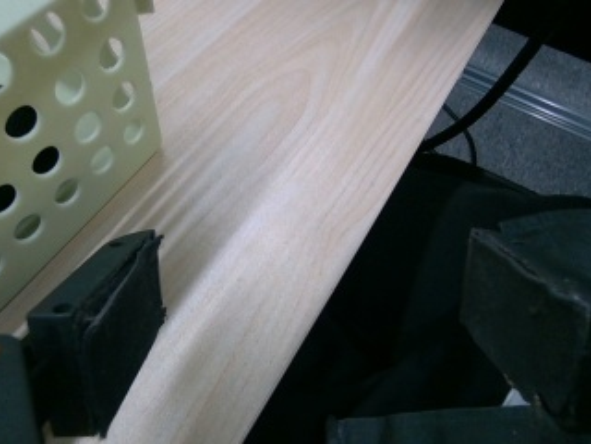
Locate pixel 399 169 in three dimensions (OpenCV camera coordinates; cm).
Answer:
(4.3, -2.2, 16.7)

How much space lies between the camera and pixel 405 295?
0.266m

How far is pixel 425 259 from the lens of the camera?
269 mm

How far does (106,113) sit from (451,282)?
225mm

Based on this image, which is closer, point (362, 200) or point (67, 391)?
point (67, 391)

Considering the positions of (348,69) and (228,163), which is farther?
(348,69)

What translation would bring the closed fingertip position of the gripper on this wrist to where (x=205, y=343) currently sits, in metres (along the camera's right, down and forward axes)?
(-0.034, 0.031, 0.011)

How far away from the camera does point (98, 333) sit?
0.201ft

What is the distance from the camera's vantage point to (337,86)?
18.7 centimetres

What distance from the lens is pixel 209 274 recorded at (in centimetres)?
13.5

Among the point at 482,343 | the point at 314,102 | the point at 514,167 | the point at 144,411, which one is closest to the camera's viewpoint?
the point at 482,343

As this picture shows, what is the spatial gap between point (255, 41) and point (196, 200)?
0.316 ft

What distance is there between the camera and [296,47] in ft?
0.650

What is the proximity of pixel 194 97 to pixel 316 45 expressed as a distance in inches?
2.73

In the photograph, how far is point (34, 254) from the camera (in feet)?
0.394

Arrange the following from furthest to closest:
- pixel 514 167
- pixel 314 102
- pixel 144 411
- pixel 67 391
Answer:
1. pixel 514 167
2. pixel 314 102
3. pixel 144 411
4. pixel 67 391

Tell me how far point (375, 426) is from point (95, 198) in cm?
17.3

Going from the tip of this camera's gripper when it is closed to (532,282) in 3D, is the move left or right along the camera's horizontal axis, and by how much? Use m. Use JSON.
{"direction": "right", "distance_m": 0.036}

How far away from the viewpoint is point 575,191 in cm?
103.9

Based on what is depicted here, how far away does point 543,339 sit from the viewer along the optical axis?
0.231ft

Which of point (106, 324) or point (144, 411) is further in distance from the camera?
point (144, 411)

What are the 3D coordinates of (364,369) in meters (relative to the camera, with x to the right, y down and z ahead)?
(0.041, 0.088, 0.243)

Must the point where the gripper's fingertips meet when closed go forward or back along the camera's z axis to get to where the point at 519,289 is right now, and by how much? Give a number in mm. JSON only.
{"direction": "back", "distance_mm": 37}

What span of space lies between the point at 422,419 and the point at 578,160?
3.814 ft

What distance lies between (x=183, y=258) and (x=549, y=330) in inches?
4.17

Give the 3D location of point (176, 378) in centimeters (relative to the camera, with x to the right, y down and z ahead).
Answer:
(-3.6, 4.7, 11.8)

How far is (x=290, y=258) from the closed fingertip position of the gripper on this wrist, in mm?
30
